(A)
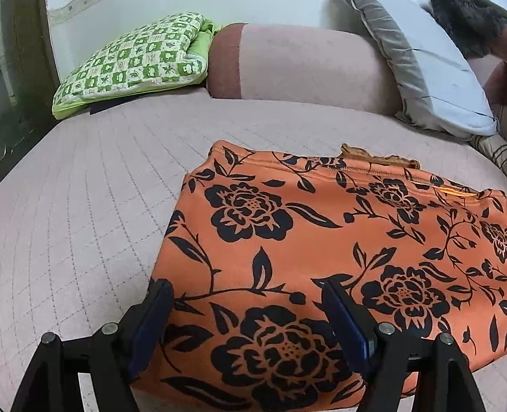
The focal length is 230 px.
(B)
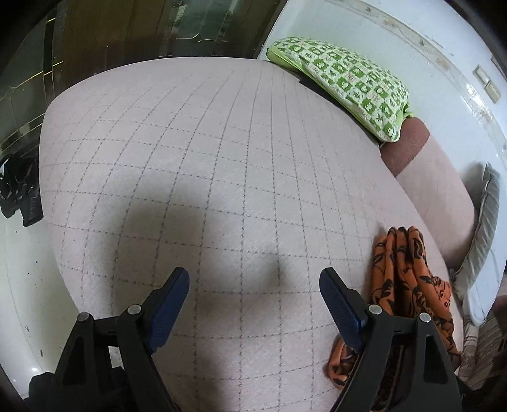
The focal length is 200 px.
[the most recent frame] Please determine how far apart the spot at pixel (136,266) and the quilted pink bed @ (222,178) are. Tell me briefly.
Around 0.119 m, point to point.
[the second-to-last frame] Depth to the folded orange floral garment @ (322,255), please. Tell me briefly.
0.172 m, roughly.
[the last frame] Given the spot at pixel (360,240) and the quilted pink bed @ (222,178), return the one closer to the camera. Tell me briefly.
The quilted pink bed @ (222,178).
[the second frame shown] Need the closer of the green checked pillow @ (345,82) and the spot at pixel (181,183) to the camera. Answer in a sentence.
I'd say the spot at pixel (181,183).
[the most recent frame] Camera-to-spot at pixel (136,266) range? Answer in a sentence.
It's 0.124 m away.
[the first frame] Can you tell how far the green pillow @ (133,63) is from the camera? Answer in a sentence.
It's roughly 0.462 m from the lens.
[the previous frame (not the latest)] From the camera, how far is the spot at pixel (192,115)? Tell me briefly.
0.442 m or so.
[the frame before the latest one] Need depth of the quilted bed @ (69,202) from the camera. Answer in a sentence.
The camera is 0.243 m from the quilted bed @ (69,202).
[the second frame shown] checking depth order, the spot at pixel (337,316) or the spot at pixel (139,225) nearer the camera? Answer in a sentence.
The spot at pixel (337,316) sits closer.
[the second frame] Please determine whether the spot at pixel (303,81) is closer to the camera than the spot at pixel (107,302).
no
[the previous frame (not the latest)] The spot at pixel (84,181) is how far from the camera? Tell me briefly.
Roughly 0.277 m.
